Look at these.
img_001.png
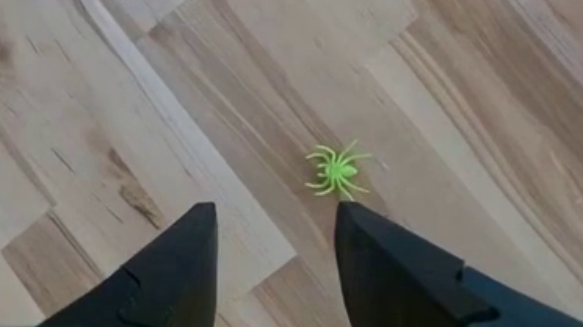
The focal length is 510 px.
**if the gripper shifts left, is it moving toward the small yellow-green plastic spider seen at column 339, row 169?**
no

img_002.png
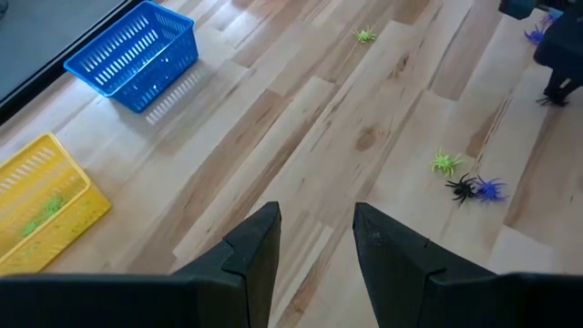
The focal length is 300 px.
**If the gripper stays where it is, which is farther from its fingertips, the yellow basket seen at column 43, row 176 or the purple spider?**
the yellow basket

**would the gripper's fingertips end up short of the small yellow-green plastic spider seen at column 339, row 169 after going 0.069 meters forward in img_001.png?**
yes

